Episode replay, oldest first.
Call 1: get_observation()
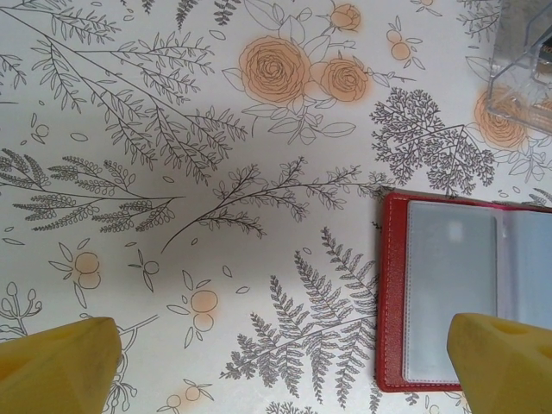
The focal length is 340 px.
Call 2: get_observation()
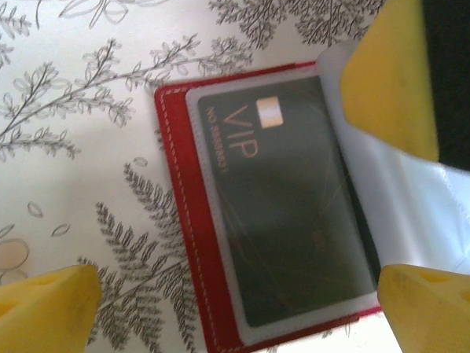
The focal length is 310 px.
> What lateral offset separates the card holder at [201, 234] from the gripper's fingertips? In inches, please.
Left 0.7 inches
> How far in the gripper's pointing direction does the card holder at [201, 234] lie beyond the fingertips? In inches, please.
0.8 inches
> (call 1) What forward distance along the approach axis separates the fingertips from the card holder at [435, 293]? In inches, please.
2.9 inches
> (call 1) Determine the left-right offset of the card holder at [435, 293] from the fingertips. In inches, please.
Right 3.3 inches
